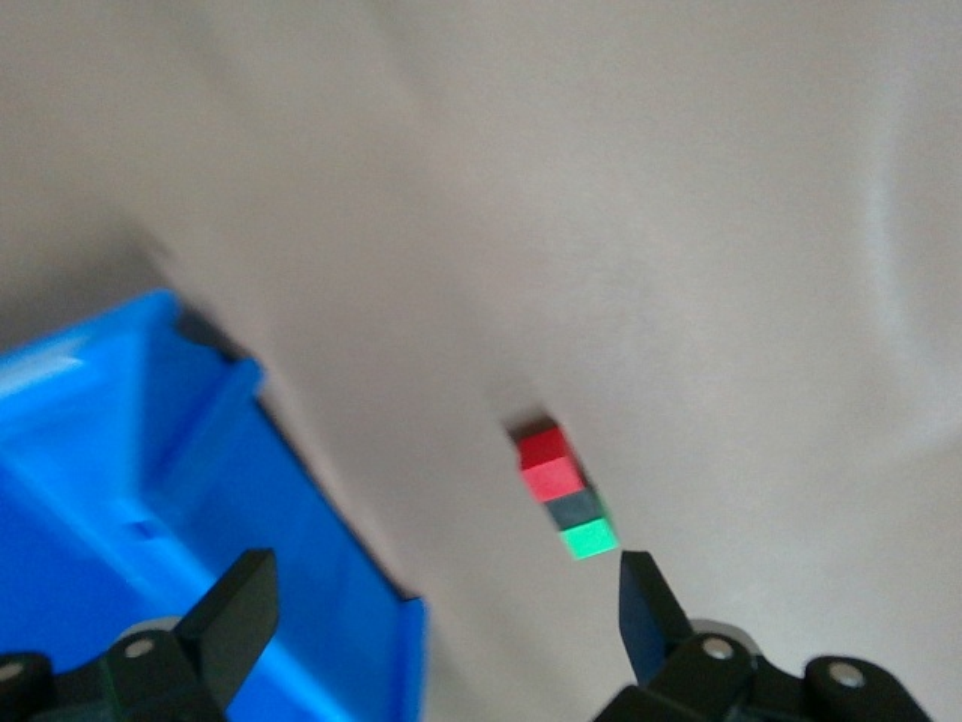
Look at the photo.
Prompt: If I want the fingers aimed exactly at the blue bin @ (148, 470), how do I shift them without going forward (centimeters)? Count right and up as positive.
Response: -15.1, +0.4

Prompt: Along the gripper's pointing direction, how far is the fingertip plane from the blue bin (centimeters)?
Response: 11.2

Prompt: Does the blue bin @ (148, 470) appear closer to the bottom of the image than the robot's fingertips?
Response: no

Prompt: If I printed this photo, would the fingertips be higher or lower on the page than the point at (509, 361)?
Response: lower

